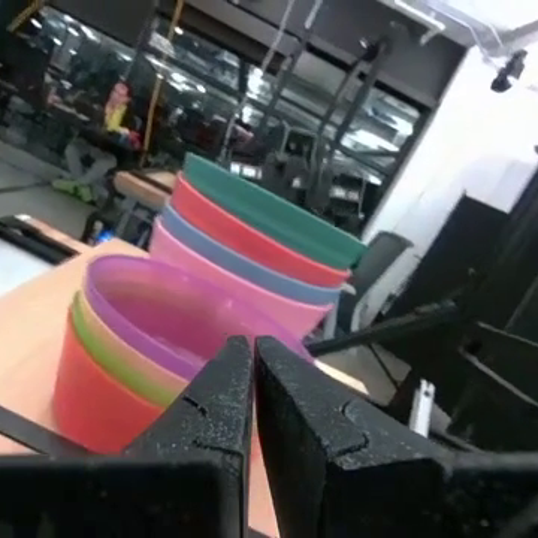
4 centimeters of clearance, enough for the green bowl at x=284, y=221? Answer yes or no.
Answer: yes
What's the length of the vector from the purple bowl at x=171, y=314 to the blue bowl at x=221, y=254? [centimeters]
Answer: I'd say 6 centimeters.
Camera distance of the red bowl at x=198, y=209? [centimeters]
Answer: About 32 centimeters from the camera.
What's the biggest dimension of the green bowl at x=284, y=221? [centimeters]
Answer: Looks like 13 centimeters.
